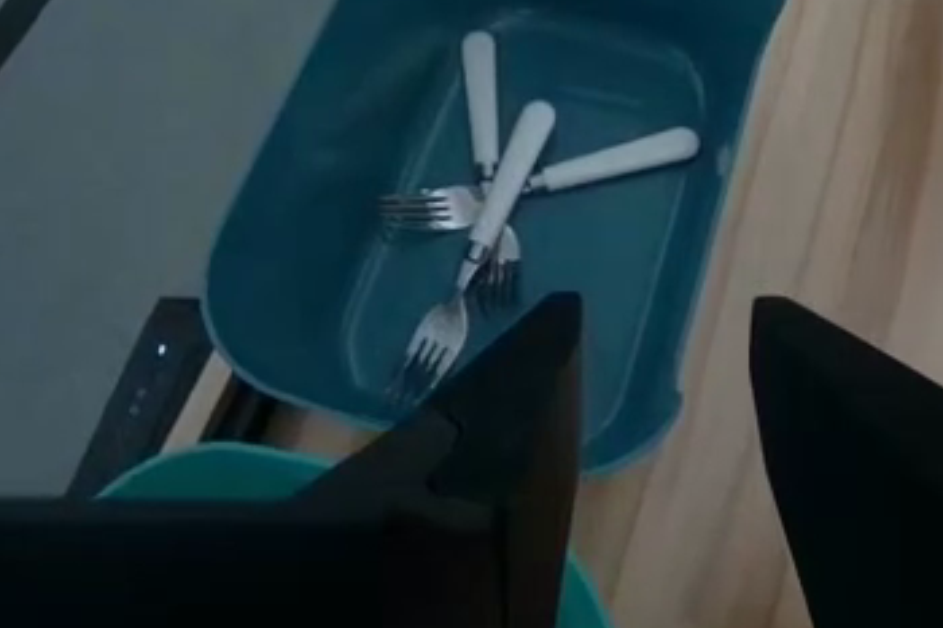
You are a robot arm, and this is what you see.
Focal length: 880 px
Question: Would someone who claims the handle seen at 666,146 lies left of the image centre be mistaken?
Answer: Yes

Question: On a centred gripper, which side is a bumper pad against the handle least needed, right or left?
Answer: Left

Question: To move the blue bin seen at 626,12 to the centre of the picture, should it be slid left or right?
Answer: Left

